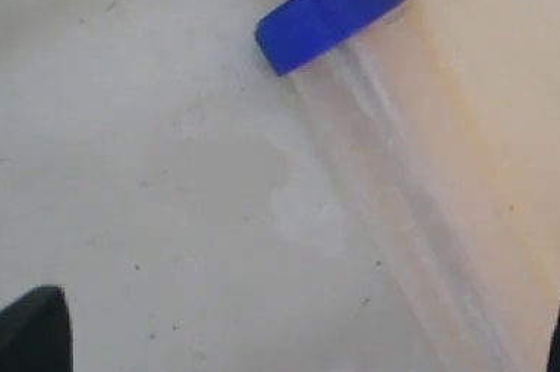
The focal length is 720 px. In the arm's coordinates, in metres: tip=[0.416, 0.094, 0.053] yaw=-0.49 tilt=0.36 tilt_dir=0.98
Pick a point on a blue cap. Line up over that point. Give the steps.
Blue cap: pixel (333, 13)
Going straight down, the gripper lands at: (306, 278)
Error right in the image ≈ 0.002 m
Error up in the image ≈ 0.059 m
Image right, in the arm's axes = (cos(yaw), sin(yaw)) = (cos(-0.49), sin(-0.49)) = (0.882, -0.471)
Image up, in the arm's axes = (-sin(yaw), cos(yaw)) = (0.471, 0.882)
Move = error right × image right + error up × image up = 0.002 × (0.882, -0.471) + 0.059 × (0.471, 0.882) = (0.030, 0.051) m
Goal = tip + move = (0.416, 0.094) + (0.030, 0.051) = (0.446, 0.145) m
Length of the move = √(0.030² + 0.051²) = 0.059 m
Lined up before the move (within 0.02 m)? 0.059 ≥ 0.02, so no
